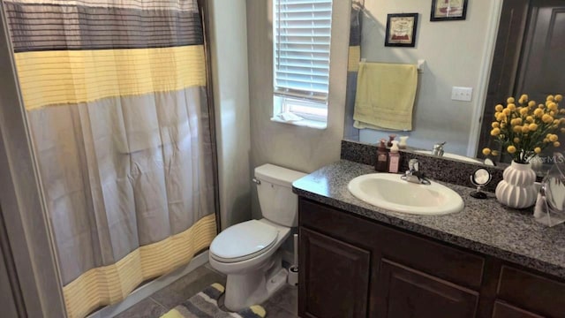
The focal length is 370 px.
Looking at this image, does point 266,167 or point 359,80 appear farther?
point 266,167

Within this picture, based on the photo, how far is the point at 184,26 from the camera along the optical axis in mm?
2107

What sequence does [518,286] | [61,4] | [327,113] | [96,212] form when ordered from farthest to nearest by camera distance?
[327,113] > [96,212] > [61,4] > [518,286]

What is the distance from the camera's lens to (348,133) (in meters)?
2.15

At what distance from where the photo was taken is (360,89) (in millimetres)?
2061

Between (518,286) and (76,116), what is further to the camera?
(76,116)

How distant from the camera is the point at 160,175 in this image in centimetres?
214

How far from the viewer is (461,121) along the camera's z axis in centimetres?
178

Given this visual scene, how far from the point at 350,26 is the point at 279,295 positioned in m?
1.66

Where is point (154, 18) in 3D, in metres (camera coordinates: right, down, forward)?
(-0.67, -0.74, 1.96)

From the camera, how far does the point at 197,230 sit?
2.50 metres

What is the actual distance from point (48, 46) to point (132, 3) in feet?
1.55

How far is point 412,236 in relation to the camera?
149 centimetres

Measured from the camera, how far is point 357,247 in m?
1.67

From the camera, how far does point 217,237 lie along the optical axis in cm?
220

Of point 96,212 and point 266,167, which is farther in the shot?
point 266,167

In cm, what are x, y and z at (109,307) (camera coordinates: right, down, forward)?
(-97, 84, 211)

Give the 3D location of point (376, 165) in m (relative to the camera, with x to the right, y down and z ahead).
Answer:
(0.50, 0.04, 2.00)

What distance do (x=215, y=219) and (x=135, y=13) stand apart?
4.59 feet

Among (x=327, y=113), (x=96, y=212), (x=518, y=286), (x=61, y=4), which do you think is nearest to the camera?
(x=518, y=286)

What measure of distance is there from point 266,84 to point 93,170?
1163 mm

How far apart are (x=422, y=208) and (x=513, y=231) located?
0.32 metres

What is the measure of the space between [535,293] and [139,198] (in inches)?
72.9
